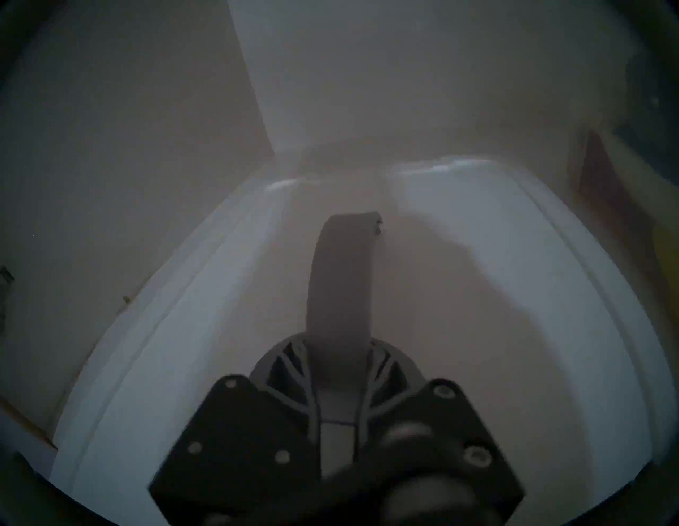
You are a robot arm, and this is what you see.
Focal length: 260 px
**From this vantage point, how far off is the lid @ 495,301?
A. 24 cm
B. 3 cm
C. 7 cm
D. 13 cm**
D

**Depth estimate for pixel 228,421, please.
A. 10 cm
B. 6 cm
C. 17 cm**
B

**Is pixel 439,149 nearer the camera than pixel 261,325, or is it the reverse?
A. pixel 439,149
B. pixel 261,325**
B

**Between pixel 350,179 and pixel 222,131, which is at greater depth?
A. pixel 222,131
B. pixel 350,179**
A

